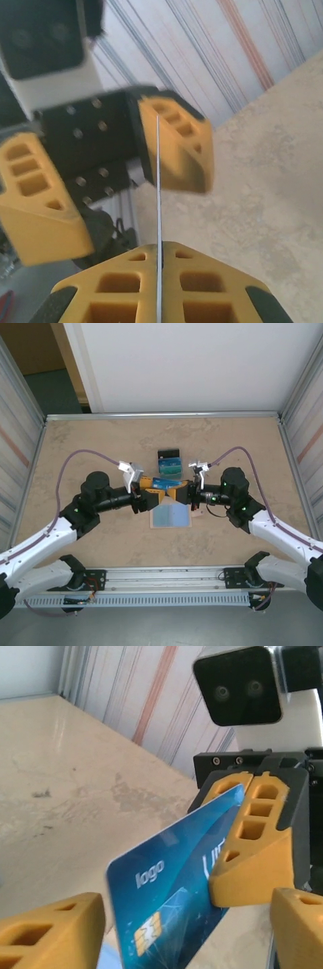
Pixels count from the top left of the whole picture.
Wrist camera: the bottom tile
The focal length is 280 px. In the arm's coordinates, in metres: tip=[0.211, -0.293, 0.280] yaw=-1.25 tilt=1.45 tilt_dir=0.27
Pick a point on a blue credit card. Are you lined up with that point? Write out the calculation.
Blue credit card: at (171, 894)
Going straight down, the gripper lands at: (182, 905)
Gap right in the image ≈ -0.005 m
Gap up in the image ≈ 0.001 m
Image right, in the arm's axes = (cos(yaw), sin(yaw)) = (cos(-1.25), sin(-1.25)) = (0.315, -0.949)
Image up, in the arm's axes = (-sin(yaw), cos(yaw)) = (0.949, 0.315)
Move = gap right * image right + gap up * image up = -0.005 * (0.315, -0.949) + 0.001 * (0.949, 0.315) = (-0.001, 0.005) m
Target = tip + move = (0.211, -0.293) + (-0.001, 0.005) = (0.210, -0.288) m
Length of the move = sqrt((-0.001)^2 + 0.005^2) = 0.005 m
Lined up (within 0.02 m)? 0.005 < 0.02, so yes
